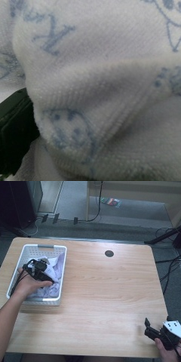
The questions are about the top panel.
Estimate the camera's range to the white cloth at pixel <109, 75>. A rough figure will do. The depth is 6 centimeters.
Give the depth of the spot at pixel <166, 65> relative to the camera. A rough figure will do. It's about 6 centimeters away.
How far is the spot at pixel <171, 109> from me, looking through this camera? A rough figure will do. 6 centimeters, roughly.
